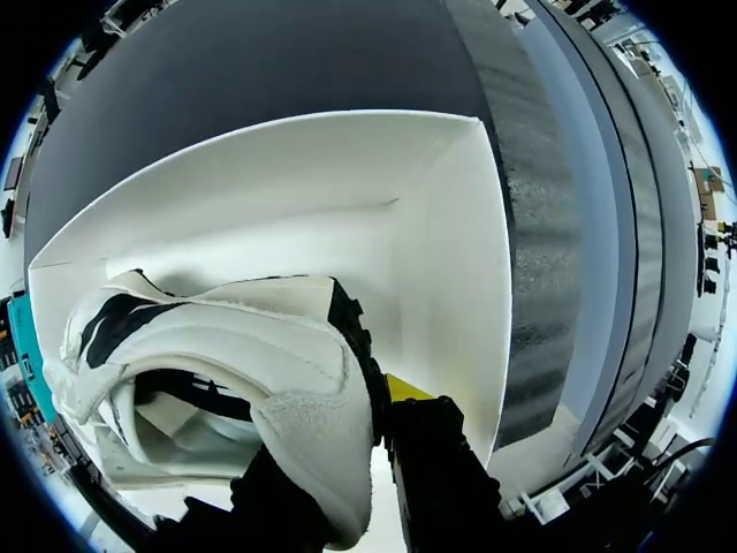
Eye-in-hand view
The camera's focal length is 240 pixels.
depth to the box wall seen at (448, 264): 10 centimeters
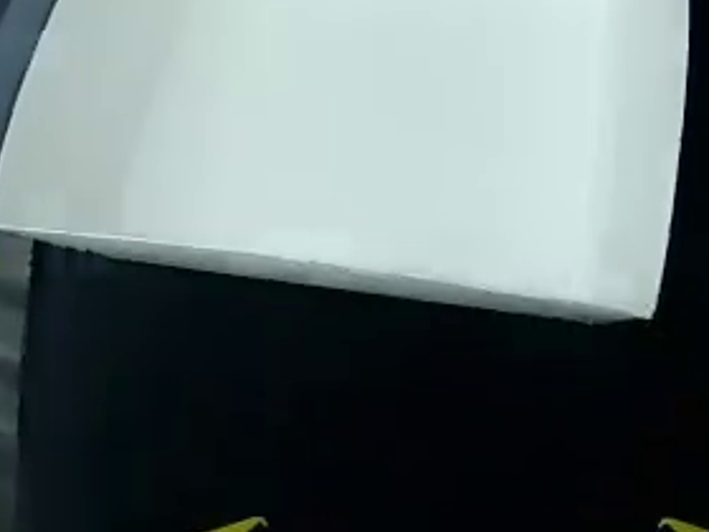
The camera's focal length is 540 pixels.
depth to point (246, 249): 39 centimeters
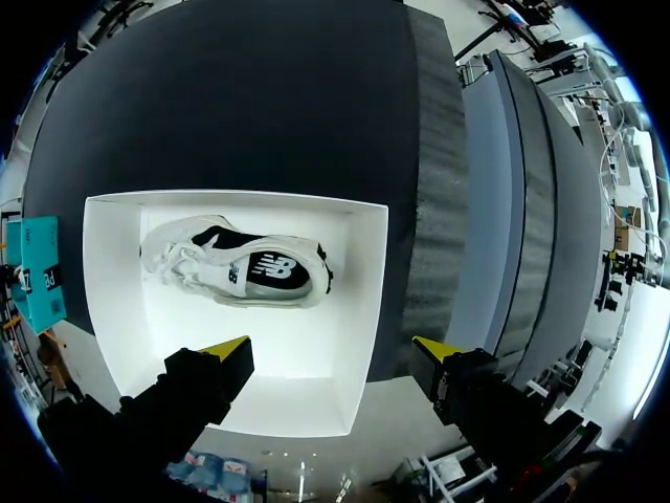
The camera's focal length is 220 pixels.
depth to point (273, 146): 30 centimeters
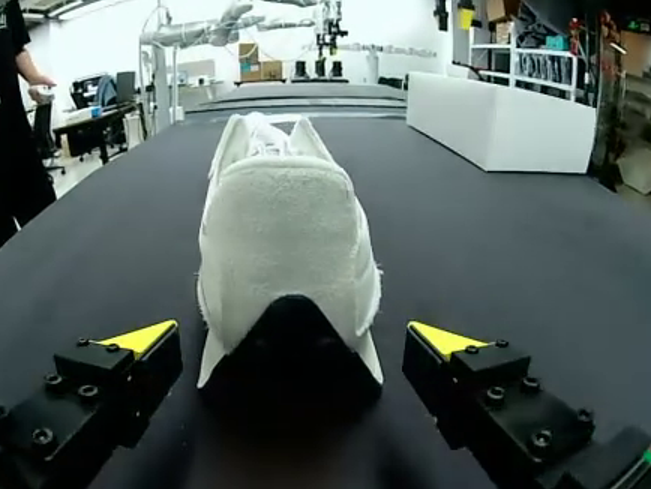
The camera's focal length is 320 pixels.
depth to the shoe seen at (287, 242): 10 centimeters
